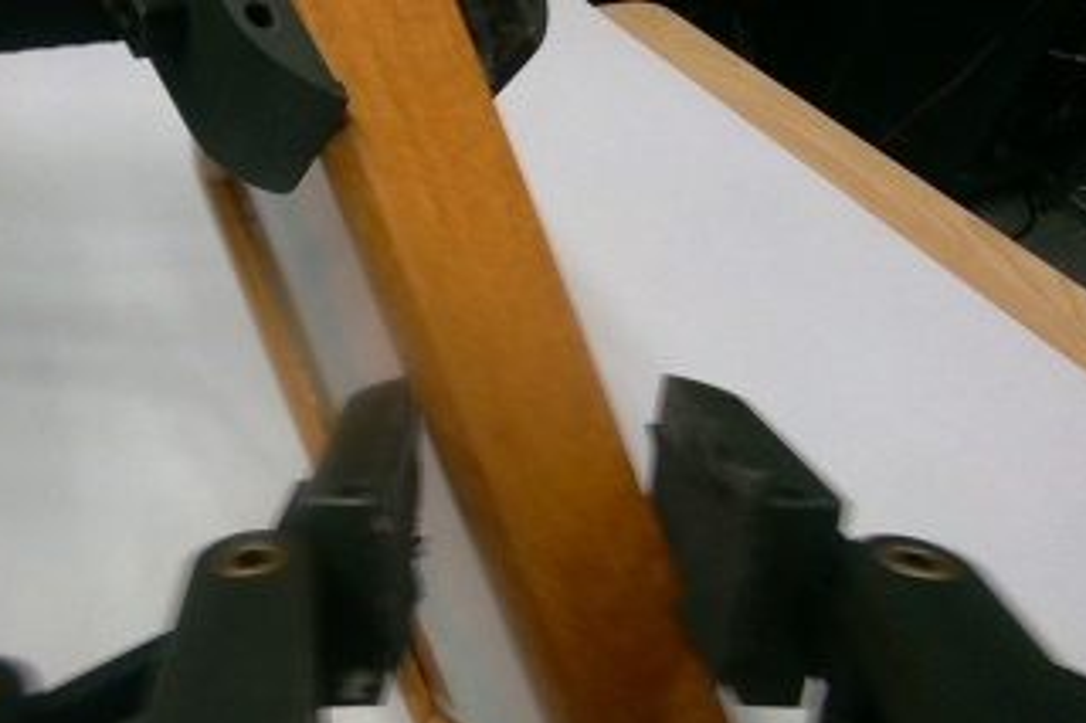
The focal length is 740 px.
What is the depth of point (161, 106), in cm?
40.3
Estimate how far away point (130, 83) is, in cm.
42.0
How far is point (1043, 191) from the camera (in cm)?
143.0
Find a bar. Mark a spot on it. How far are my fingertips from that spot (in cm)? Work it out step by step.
Where the fingertips would meet: pixel (522, 449), depth ≈ 11.2 cm
Bar: pixel (459, 256), depth ≈ 8.9 cm
Ahead = object depth − fingertip depth = 8.9 − 11.2 = -2.3 cm
Right of the fingertips ≈ -0.9 cm
Down from the fingertips ≈ -2.5 cm
Straight-line distance = √(ahead² + right² + down²) = √((-2.3)² + (-0.9)² + (-2.5)²) = 3.5 cm
